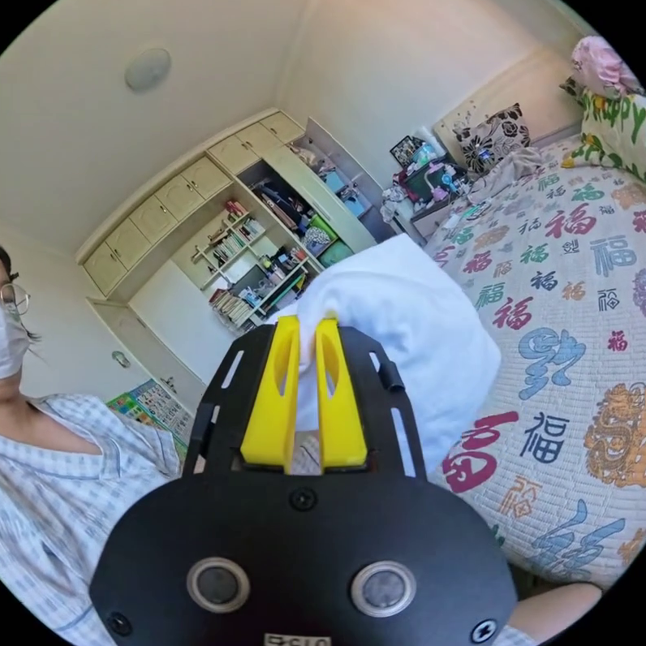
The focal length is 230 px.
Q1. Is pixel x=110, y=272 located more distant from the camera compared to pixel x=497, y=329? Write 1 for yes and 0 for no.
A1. 1

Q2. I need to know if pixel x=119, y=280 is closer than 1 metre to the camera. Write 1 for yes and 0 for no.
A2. 0

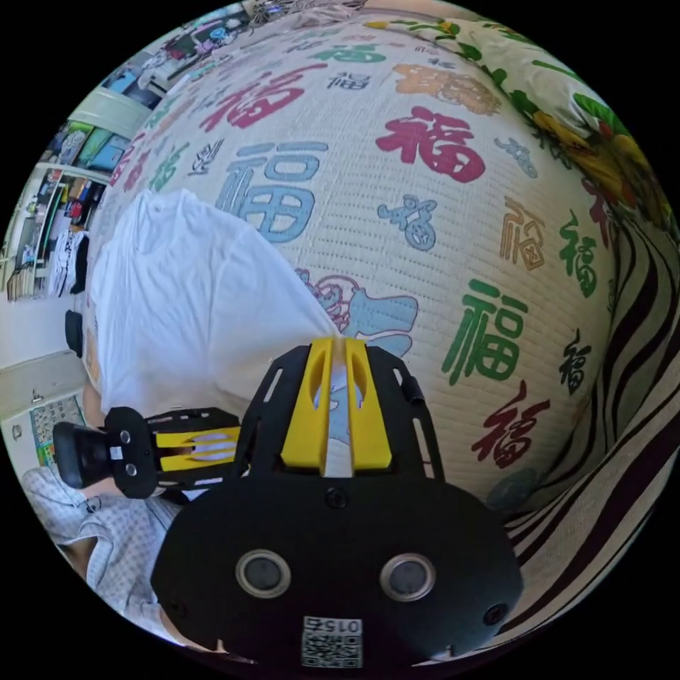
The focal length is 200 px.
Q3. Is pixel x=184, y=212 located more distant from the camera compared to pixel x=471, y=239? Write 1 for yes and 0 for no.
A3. 1

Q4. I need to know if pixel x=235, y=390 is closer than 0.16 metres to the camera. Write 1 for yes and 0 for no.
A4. 0

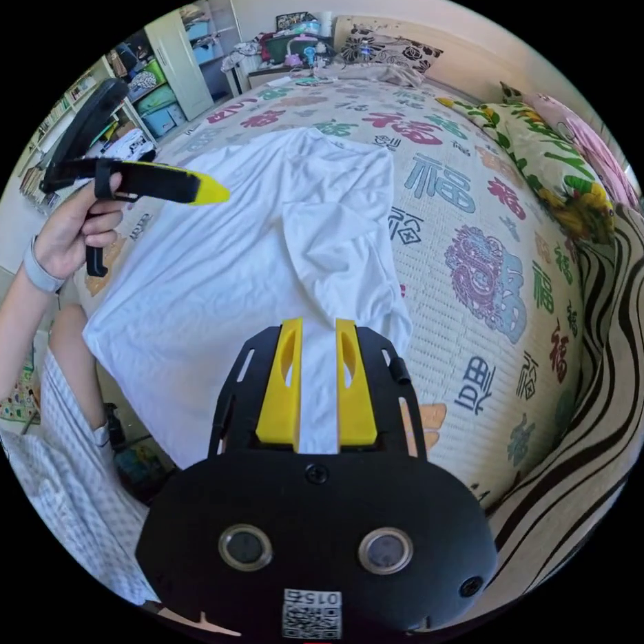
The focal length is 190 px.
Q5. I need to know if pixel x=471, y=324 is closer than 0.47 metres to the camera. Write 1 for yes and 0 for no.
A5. 1

